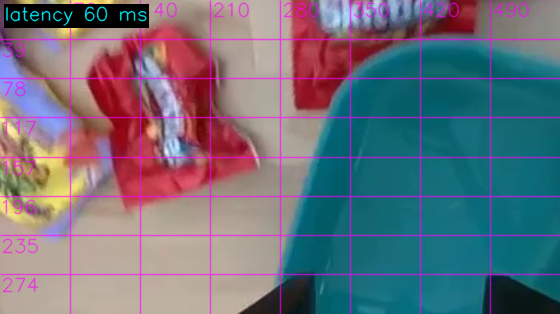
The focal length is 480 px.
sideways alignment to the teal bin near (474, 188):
Right by 5.0 centimeters
